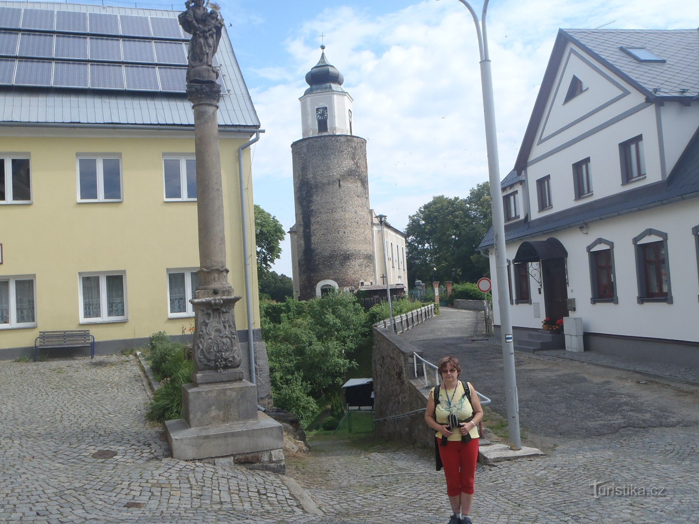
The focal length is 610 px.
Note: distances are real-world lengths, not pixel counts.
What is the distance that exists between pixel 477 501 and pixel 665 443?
353cm

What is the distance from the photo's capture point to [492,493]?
259 inches

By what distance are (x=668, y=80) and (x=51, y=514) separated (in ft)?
54.7

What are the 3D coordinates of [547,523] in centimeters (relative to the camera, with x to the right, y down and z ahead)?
(172, 226, 534)

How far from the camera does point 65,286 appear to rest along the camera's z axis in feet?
49.5

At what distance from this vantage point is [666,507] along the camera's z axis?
554 cm

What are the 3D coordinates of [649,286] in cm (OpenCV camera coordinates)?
(760, 63, 1564)

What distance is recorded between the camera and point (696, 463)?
7.16m

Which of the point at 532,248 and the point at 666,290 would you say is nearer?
the point at 666,290

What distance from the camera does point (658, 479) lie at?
21.4 ft

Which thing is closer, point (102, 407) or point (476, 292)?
point (102, 407)

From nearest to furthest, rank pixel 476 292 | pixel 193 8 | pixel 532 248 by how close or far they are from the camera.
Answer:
pixel 193 8 < pixel 532 248 < pixel 476 292

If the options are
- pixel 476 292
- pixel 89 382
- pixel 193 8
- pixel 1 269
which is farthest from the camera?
pixel 476 292

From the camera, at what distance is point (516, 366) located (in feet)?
53.8

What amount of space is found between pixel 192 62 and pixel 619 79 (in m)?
12.9

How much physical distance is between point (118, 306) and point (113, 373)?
10.3ft

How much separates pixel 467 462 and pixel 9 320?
1344cm

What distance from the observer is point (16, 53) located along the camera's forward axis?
16.5 m

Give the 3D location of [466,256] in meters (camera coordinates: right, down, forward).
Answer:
(12.80, -0.63, 67.17)

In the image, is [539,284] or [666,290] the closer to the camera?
[666,290]

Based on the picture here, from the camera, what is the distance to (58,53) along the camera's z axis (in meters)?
17.1

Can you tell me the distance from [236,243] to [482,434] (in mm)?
9221

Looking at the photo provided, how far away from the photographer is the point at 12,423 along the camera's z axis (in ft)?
29.0
